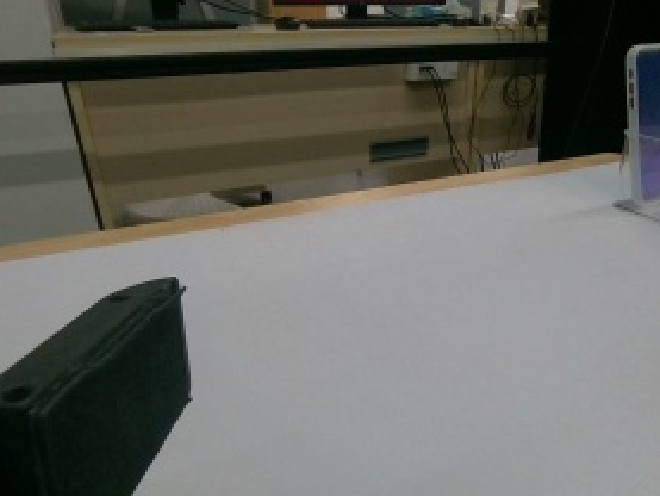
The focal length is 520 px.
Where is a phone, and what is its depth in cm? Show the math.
Position in the image: (656, 60)
Edges: (658, 44), (658, 201)
Size in the image = 201 - 44 = 157 px
Real size ≈ 14.4 cm
Distance = focal length · real size / size in the image = 520 · 14.4 / 157 = 47.7 cm
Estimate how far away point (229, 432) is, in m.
0.237
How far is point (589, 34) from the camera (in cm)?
139.0
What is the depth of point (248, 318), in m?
0.326
